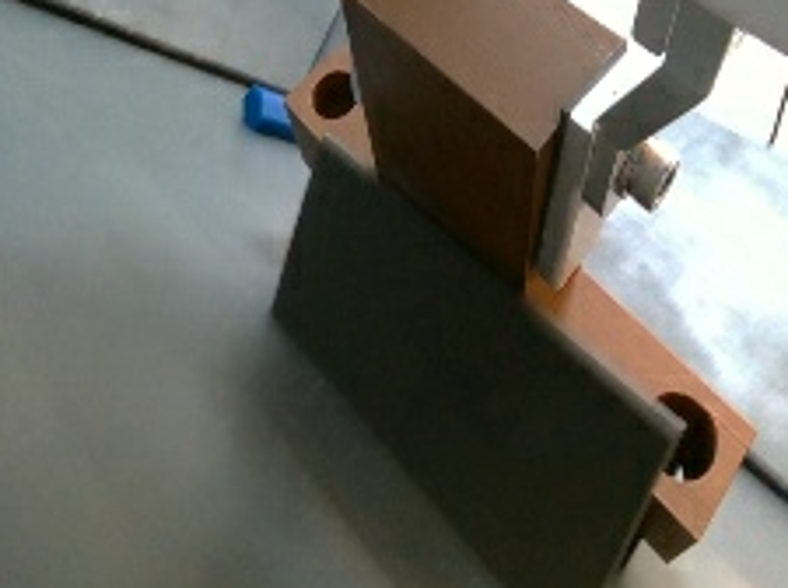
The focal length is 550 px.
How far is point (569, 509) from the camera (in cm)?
12.6
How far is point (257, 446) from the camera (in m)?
0.131
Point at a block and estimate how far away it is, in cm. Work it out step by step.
Location: (467, 64)
Opposite edges: (345, 6), (554, 153)
Apparent size = sqrt((554 - 345)**2 + (153 - 6)**2) = 256 px
True size ~ 5.7 cm
Distance from the camera = focal length * true size / apparent size = 550 * 5.7 / 256 = 12.2 cm
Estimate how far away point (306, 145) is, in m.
0.210
